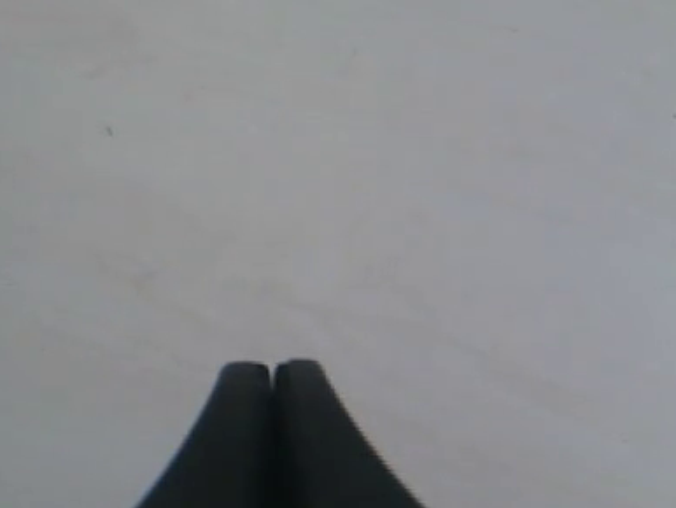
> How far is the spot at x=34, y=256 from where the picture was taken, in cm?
29.6
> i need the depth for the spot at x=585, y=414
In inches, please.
12.7
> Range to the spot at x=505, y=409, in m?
0.320
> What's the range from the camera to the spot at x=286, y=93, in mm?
299
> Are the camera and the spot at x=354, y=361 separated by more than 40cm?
no
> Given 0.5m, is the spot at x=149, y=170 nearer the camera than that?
yes
